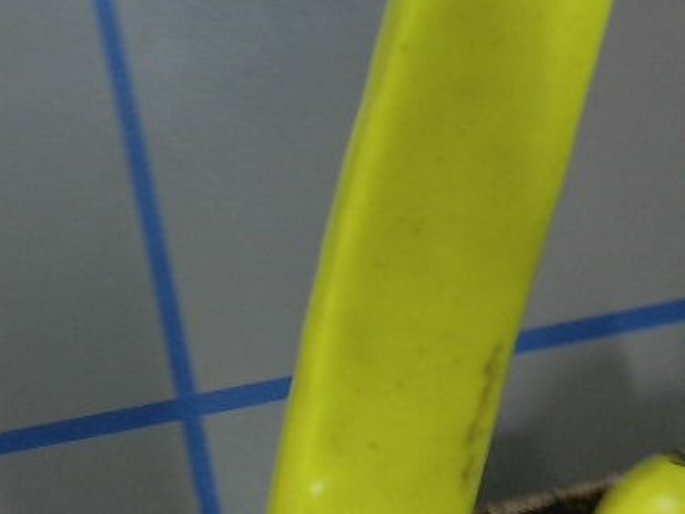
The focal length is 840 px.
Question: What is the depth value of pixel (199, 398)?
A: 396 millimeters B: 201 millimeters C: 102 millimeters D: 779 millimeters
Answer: A

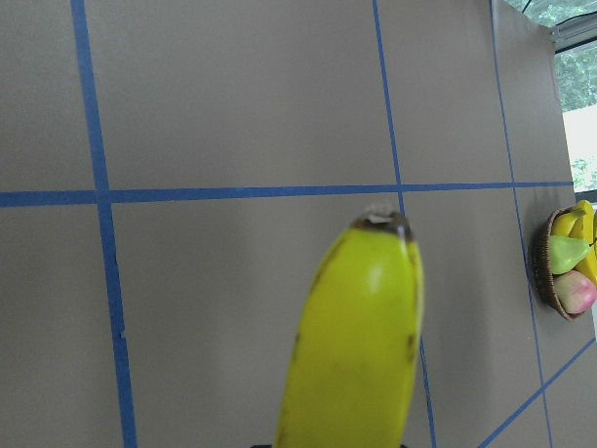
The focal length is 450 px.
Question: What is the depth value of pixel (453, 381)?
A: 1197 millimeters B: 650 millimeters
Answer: B

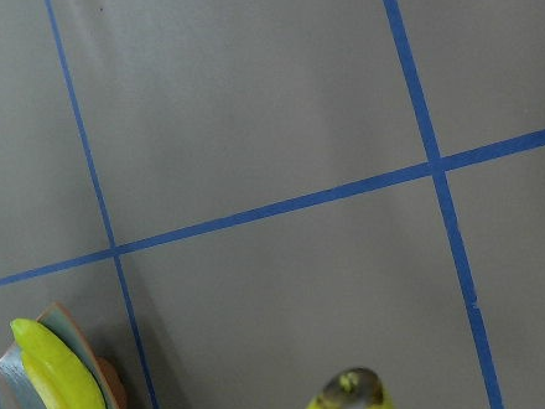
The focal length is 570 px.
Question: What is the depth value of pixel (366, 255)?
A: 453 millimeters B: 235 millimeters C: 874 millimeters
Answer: A

